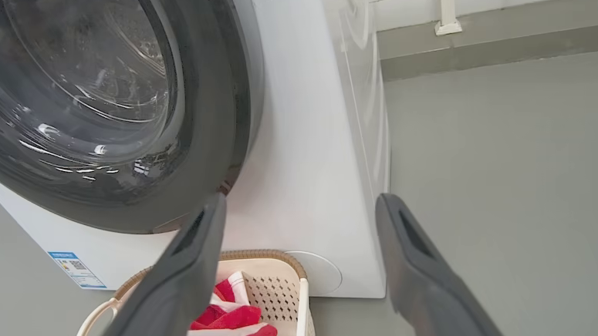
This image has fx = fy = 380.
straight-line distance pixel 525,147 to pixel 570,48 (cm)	45.6
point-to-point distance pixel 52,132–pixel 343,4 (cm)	41.5
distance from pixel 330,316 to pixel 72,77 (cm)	49.9
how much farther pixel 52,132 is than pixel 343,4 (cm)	10.6
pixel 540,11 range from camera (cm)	114.2
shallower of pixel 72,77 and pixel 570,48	pixel 72,77
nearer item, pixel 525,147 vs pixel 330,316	pixel 330,316
